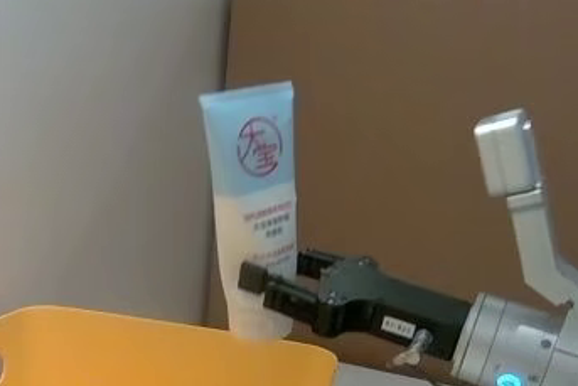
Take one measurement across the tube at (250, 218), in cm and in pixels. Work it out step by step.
Physical size ≈ 17.1 cm
Endpoints: (246, 87), (254, 337)
Size in the image = √((254 - 246)² + (337 - 87)²) = 250 px
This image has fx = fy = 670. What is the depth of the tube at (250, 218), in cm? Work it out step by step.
Distance = focal length × physical size / size in the image = 670 × 17.1 / 250 = 45.8 cm
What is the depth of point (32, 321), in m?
0.623
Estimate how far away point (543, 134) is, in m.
0.752
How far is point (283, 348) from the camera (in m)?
0.591
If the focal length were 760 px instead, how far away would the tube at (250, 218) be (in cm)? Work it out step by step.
Distance = focal length × physical size / size in the image = 760 × 17.1 / 250 = 52.0 cm
